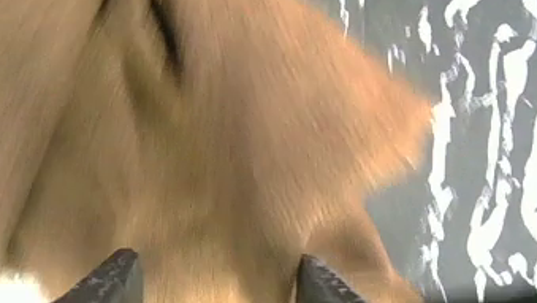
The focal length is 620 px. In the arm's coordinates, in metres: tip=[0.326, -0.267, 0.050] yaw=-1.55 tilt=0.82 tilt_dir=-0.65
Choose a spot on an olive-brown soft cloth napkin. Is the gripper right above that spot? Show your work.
Olive-brown soft cloth napkin: at (106, 80)
Spot straight below the gripper: (184, 245)
Gap right in the picture ≈ -0.014 m
Gap up in the picture ≈ 0.042 m
Picture right, in the arm's axes = (cos(yaw), sin(yaw)) = (cos(-1.55), sin(-1.55)) = (0.021, -1.000)
Picture up, in the arm's axes = (-sin(yaw), cos(yaw)) = (1.000, 0.021)
Move = gap right × picture right + gap up × picture up = -0.014 × (0.021, -1.000) + 0.042 × (1.000, 0.021) = (0.042, 0.015) m
Goal = tip + move = (0.326, -0.267) + (0.042, 0.015) = (0.368, -0.252) m
Length of the move = √(0.042² + 0.015²) = 0.045 m
Lined up (within 0.02 m)? 0.045 ≥ 0.02, so no
